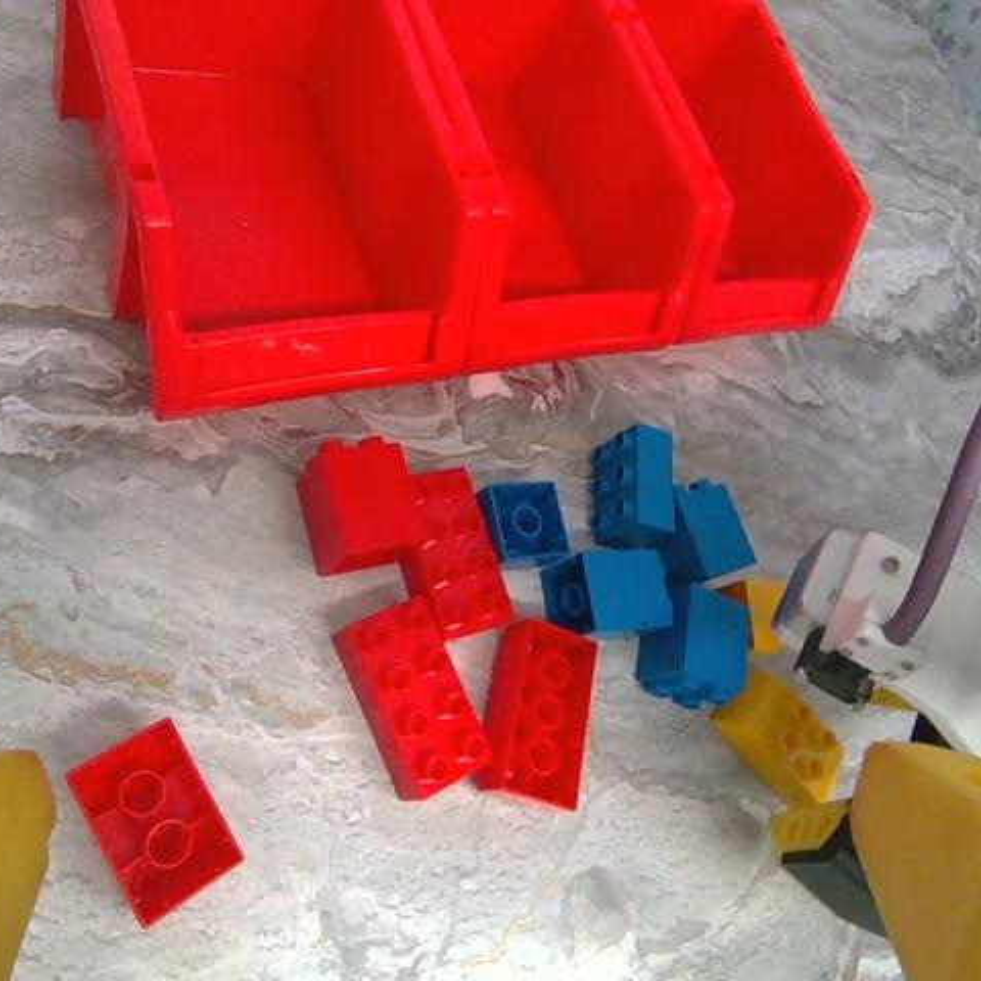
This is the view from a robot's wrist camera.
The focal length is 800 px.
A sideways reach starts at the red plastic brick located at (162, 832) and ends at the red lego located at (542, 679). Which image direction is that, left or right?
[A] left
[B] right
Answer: B
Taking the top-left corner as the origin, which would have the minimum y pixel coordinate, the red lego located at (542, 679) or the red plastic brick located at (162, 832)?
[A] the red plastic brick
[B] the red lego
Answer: B
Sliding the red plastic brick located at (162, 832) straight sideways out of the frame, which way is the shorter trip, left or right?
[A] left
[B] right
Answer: A
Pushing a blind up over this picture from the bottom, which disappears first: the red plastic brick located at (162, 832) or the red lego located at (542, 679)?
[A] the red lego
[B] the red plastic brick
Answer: B
